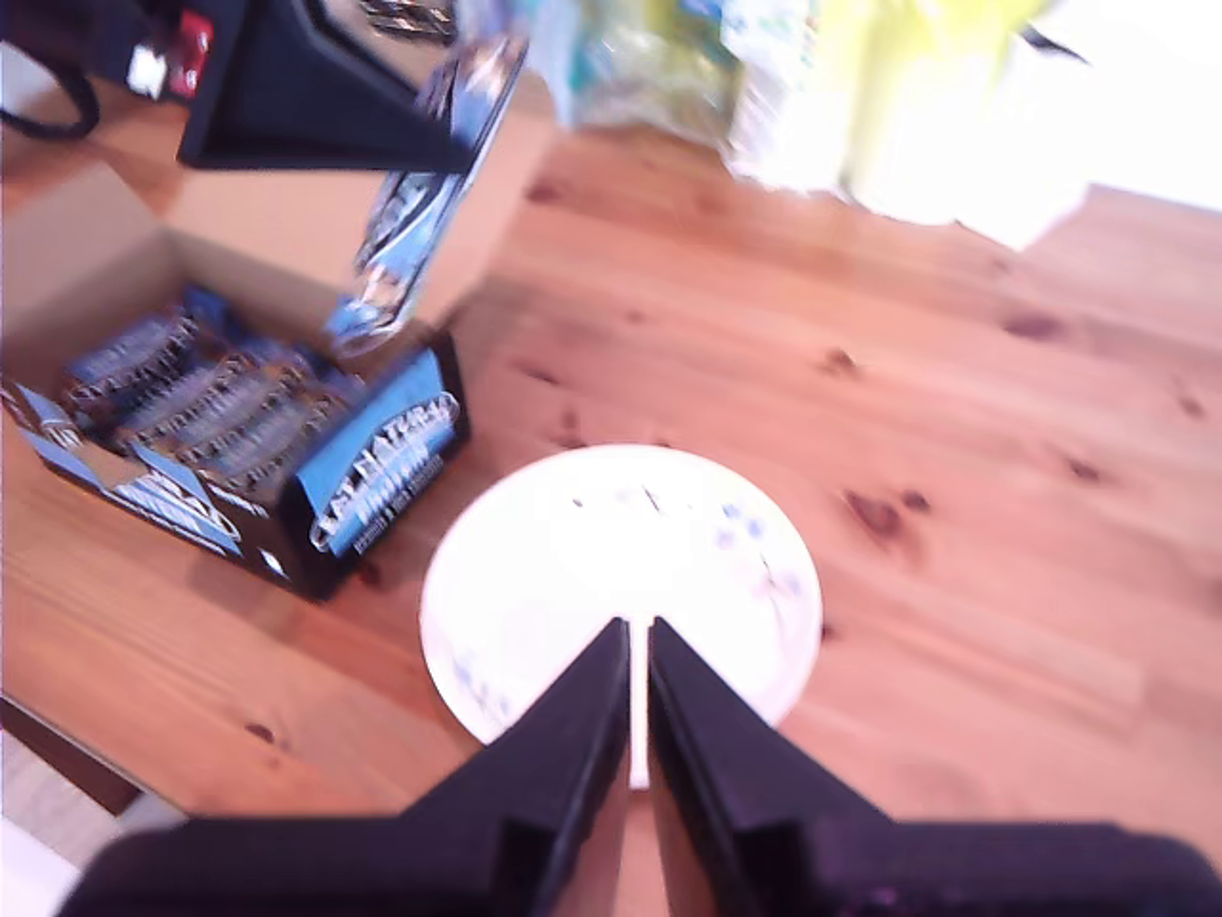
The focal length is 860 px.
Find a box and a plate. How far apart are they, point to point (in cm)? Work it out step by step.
Box: at (264, 239), depth ≈ 52.9 cm
Plate: at (600, 533), depth ≈ 47.8 cm
Offset in the image plane ≈ 27.0 cm
Depth offset = 52.9 − 47.8 = 5.1 cm
Total distance = √(offset in the image plane² + depth offset²) = √(27.0² + 5.1²) = 27.5 cm
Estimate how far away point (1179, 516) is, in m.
0.491
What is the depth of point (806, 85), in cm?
64.3
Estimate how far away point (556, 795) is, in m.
0.081
